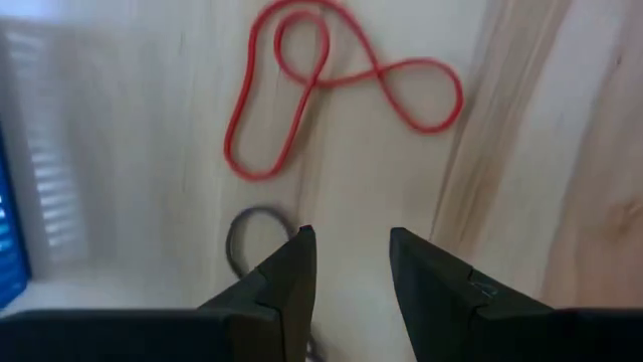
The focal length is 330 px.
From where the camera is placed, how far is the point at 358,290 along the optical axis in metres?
0.139

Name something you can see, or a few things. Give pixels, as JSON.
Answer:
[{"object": "twisted red band", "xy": [332, 80]}, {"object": "grey band", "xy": [252, 233]}]

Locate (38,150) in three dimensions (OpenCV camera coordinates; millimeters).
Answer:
(-127, -15, 143)

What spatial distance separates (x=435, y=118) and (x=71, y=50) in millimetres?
149

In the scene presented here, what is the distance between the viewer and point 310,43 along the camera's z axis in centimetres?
12.1

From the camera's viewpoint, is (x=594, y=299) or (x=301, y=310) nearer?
(x=301, y=310)

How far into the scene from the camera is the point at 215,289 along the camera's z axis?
0.148 m

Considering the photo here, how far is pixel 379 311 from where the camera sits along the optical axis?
0.460ft

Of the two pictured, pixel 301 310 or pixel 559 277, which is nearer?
pixel 301 310

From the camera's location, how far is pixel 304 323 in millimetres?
83

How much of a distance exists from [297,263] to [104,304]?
0.134 metres

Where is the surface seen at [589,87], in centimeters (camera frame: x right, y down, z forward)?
(9.3, -3.4, 11.3)

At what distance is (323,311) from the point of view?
143 mm

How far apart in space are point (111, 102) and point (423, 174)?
0.431 ft

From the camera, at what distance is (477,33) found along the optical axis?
0.113 m

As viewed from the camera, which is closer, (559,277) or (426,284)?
(426,284)

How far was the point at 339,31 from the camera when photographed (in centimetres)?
11.9
